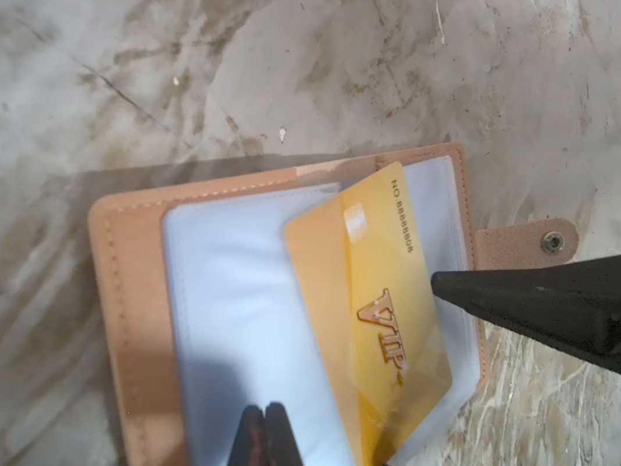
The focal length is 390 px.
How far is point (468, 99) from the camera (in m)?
0.19
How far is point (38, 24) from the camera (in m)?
0.08
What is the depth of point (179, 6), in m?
0.10
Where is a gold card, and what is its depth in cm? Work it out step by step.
Pixel: (353, 243)
Opposite edges: (340, 193), (414, 430)
Apparent size = sqrt((414 - 340)**2 + (430 - 193)**2) = 248 px
Physical size ~ 8.3 cm
Distance = focal length * physical size / apparent size = 390 * 8.3 / 248 = 13.1 cm
